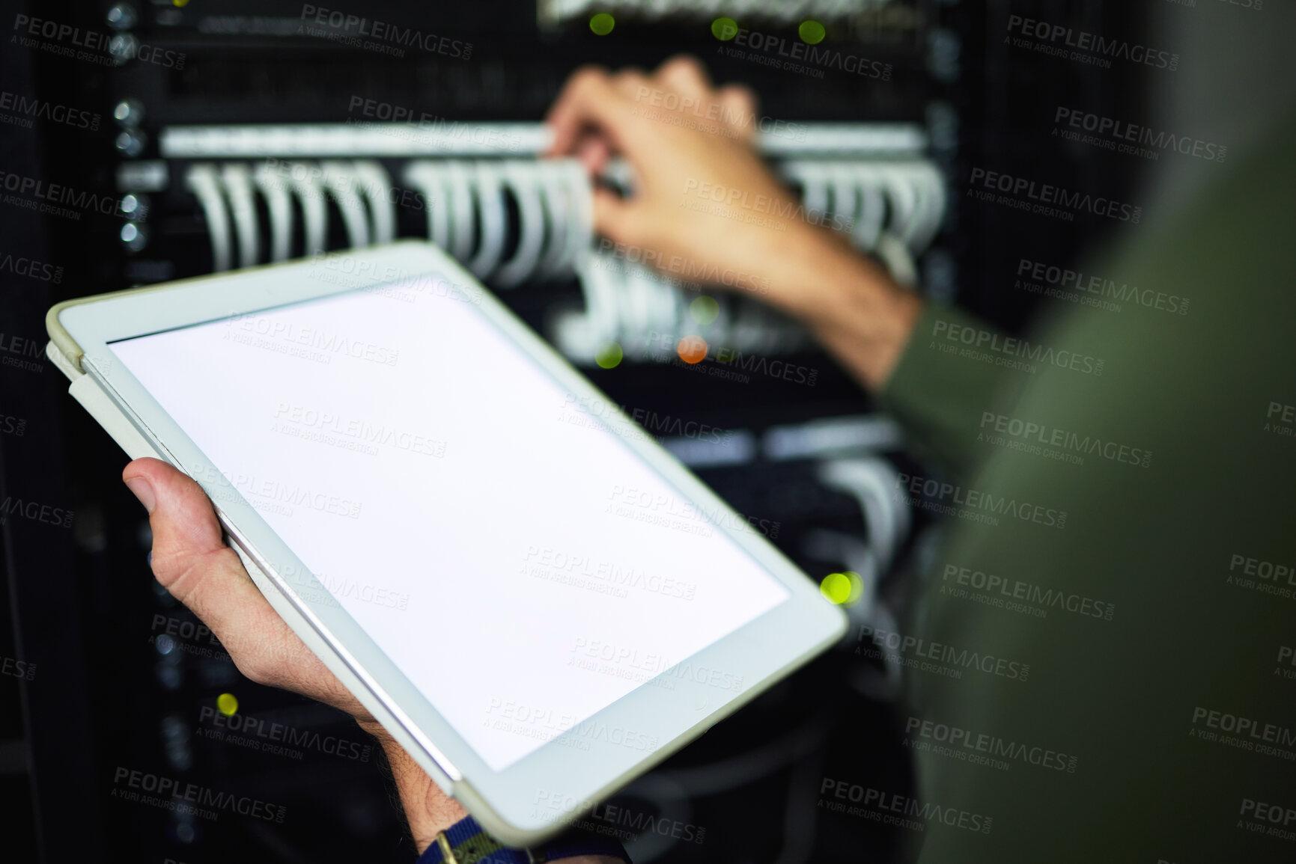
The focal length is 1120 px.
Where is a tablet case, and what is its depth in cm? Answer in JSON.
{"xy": [263, 583], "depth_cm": 35.0}
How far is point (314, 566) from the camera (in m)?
0.344
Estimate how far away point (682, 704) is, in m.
0.361
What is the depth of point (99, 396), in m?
0.351
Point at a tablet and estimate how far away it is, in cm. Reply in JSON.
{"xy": [457, 520], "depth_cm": 37.3}
